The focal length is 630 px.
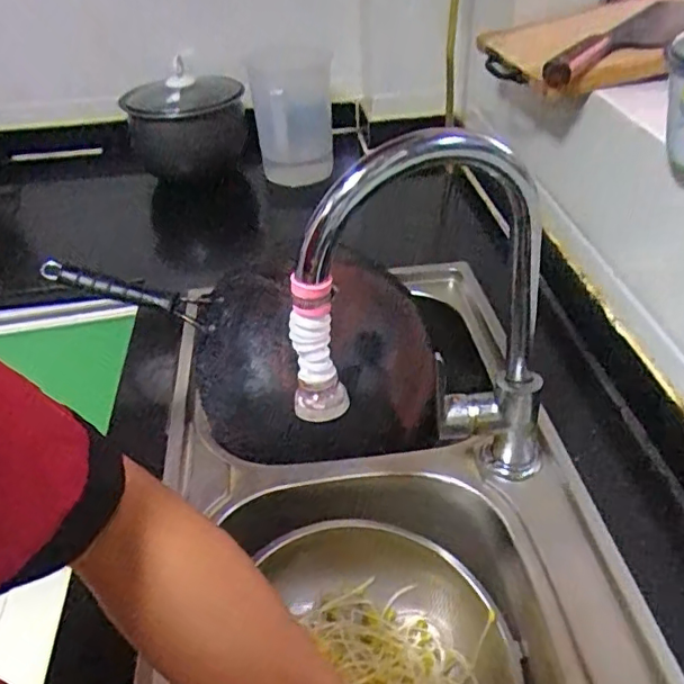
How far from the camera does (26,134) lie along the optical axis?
1315 mm

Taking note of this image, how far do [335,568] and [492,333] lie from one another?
1.239ft

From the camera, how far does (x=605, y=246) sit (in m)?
0.869

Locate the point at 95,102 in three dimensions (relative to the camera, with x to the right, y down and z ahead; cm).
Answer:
(-47.9, -46.4, 121.9)

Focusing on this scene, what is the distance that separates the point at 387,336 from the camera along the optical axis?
0.752 m

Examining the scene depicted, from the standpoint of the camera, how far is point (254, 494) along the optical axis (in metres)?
0.673

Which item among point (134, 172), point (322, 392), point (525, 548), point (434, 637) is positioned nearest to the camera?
point (322, 392)

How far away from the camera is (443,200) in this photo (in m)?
1.211

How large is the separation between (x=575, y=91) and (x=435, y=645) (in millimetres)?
670

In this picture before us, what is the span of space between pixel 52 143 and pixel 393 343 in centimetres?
96.7

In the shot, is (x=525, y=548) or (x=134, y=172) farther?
(x=134, y=172)

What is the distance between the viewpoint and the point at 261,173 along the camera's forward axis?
123.3 cm

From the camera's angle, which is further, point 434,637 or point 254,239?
point 254,239

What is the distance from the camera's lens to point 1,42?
1.251m

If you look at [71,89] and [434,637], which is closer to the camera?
[434,637]

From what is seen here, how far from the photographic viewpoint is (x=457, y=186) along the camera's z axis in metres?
1.148

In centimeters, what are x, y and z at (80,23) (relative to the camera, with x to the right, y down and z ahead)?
(-49.3, -60.2, 118.6)

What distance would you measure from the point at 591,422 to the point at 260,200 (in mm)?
771

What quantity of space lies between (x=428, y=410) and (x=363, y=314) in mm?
140

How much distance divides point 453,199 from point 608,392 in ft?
1.879

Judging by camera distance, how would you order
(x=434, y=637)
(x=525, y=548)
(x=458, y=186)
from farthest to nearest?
(x=458, y=186), (x=434, y=637), (x=525, y=548)

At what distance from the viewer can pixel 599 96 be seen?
785 millimetres

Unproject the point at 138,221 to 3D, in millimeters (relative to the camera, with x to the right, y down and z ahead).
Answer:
(-423, -252, 1311)
